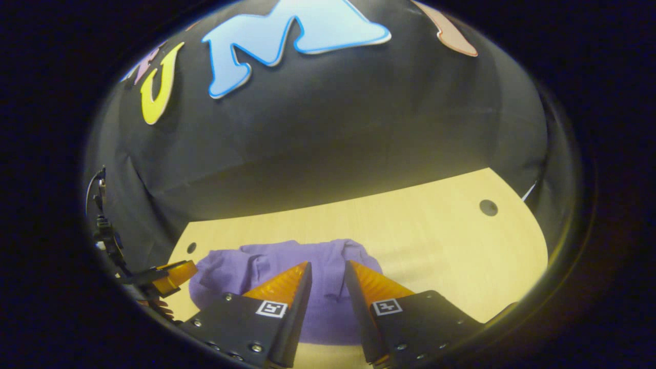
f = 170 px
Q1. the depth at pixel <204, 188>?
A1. It's about 38.0 cm away.

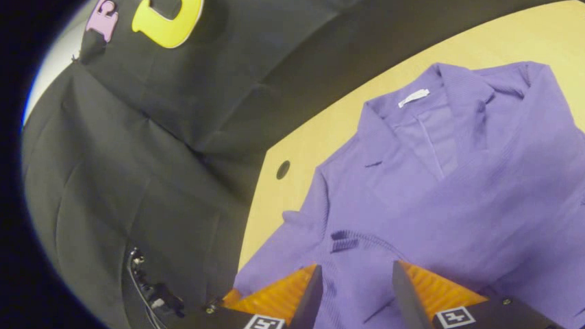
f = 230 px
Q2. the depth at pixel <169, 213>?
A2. It's about 87.5 cm away.

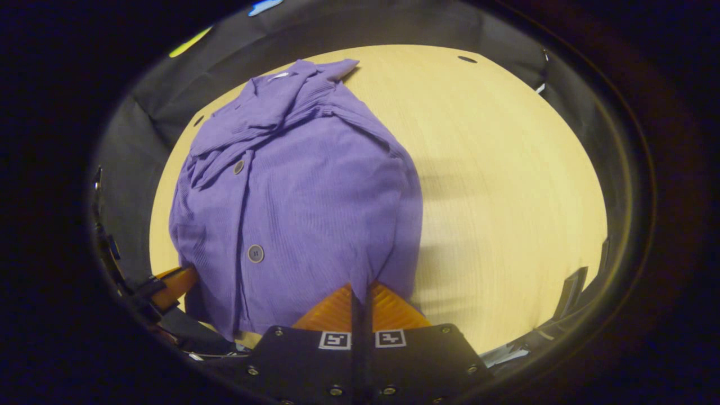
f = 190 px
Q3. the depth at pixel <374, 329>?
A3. It's about 7.6 cm away.

